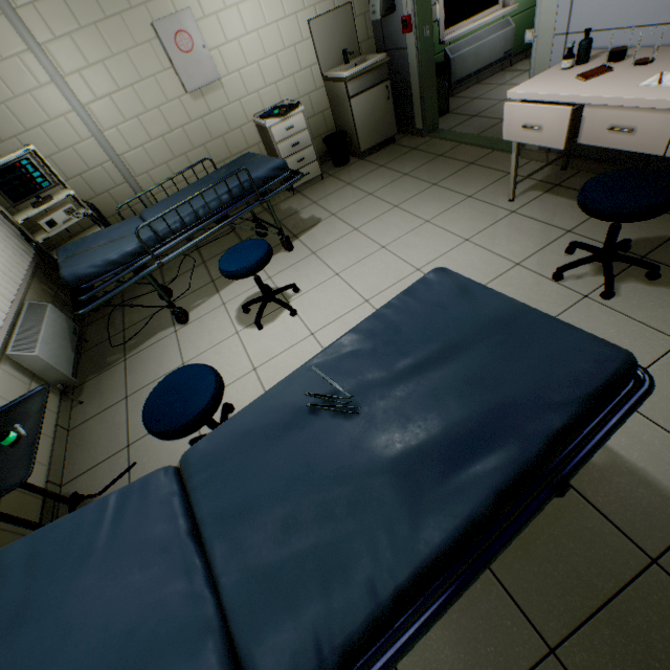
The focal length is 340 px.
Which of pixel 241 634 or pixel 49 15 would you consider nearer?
pixel 241 634

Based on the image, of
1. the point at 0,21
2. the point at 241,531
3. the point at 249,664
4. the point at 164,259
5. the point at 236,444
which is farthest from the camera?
the point at 0,21

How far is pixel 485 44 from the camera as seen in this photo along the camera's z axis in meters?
4.89

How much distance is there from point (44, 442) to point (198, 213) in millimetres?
2007

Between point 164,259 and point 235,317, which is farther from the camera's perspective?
point 235,317

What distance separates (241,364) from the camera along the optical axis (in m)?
2.55

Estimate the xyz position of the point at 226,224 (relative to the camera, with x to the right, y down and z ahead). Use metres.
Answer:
(-0.91, -0.93, 2.82)

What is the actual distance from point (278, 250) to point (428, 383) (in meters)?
2.86

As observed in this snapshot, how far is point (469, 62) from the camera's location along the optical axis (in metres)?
4.93

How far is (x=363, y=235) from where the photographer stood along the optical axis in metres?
3.29

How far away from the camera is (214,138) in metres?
4.11

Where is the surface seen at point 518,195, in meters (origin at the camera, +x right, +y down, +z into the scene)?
(1.64, -1.25, 2.99)

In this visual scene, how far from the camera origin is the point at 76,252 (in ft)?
8.66

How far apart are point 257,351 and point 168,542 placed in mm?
1744

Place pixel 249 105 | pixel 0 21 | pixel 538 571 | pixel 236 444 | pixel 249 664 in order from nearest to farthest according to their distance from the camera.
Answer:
pixel 249 664, pixel 236 444, pixel 538 571, pixel 0 21, pixel 249 105

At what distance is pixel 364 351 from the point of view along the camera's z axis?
1208mm

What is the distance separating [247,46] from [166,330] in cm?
332

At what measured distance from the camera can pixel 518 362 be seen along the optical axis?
101 cm

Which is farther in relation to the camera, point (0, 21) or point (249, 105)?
point (249, 105)

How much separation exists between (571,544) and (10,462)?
2.37m

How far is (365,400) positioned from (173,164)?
14.1 feet

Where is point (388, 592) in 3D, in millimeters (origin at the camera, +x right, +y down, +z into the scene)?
(117, 556, 724)

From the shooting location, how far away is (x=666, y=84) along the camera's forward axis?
1779 millimetres
